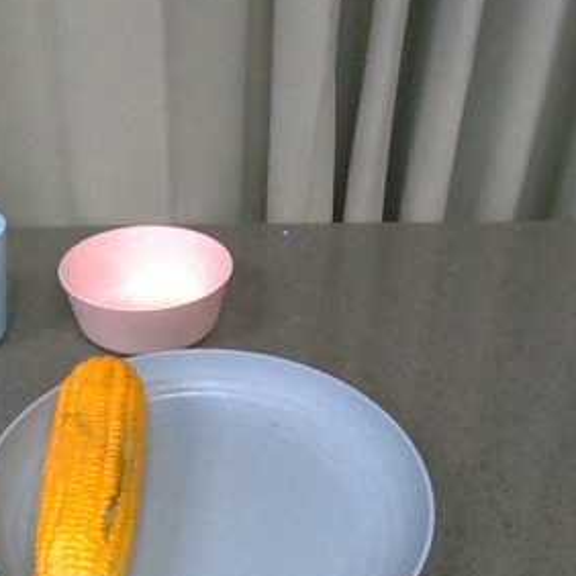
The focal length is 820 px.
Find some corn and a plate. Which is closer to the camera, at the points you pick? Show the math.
Corn: pixel (94, 487), depth ≈ 37.3 cm
Plate: pixel (289, 509), depth ≈ 41.7 cm
Comparison: 37.3 < 41.7
Closer to the camera: corn
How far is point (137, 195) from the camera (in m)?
0.699
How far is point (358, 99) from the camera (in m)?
0.660
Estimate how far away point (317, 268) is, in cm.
64.6
